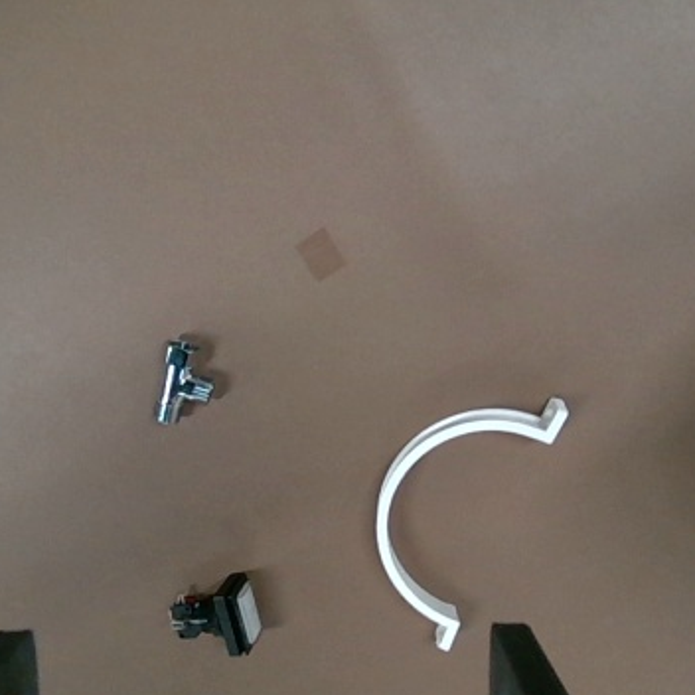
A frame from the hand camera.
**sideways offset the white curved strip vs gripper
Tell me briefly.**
Something like 12.1 cm to the right.

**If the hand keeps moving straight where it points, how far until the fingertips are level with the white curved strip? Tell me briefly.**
About 36.0 cm.

